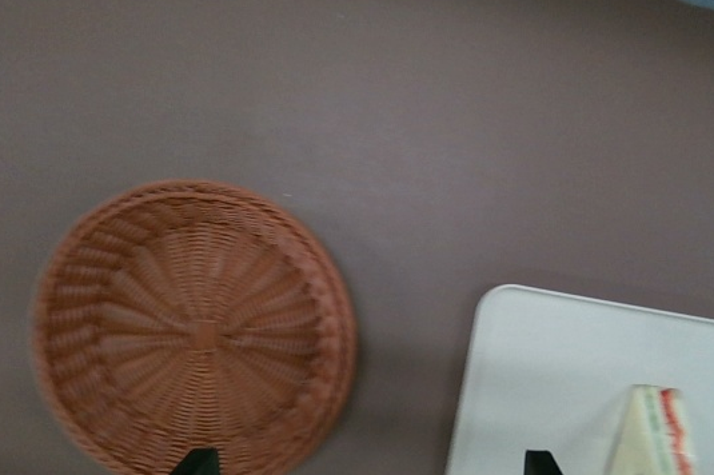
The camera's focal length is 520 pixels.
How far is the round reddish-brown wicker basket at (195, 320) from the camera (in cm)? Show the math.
Physical size ≈ 29.0 cm
Opposite edges: (35, 322), (355, 348)
Apparent size = √((355 - 35)² + (348 - 322)²) = 321 px
Distance from the camera = focal length · physical size / apparent size = 520 · 29.0 / 321 = 47.0 cm
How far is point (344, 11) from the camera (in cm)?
50.5
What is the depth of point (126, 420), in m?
0.506
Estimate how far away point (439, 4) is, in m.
0.509
